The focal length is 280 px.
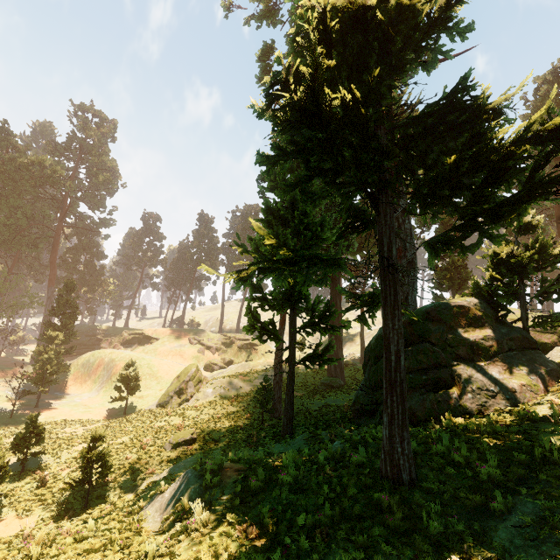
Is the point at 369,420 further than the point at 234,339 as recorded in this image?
No

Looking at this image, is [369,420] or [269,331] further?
[269,331]

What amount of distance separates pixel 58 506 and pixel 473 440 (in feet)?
62.9

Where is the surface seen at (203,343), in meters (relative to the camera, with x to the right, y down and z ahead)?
(-16.39, 13.58, 59.94)

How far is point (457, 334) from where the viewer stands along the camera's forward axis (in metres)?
13.1

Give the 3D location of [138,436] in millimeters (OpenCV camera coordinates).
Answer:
(-11277, 12464, 22344)

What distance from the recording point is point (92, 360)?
4550 centimetres

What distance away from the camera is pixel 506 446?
7.12 meters

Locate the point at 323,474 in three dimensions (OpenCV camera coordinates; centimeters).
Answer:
(118, 531, 764)

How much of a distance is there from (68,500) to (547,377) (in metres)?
23.3

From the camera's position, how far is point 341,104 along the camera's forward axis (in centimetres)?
555

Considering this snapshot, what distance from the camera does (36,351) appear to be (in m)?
38.1

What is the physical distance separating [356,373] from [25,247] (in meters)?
58.3

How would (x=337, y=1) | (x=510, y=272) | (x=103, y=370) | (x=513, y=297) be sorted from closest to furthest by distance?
(x=337, y=1), (x=510, y=272), (x=513, y=297), (x=103, y=370)

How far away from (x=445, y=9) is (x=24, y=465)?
1175 inches

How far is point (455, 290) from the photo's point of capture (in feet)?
114

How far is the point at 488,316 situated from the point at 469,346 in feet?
6.94

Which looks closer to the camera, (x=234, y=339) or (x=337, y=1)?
(x=337, y=1)

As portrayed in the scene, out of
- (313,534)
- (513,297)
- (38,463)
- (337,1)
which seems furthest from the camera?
(38,463)

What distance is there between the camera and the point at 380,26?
6.77 metres

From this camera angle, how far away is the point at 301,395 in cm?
2734

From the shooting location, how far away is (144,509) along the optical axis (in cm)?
941

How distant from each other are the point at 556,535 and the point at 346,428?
13395 millimetres
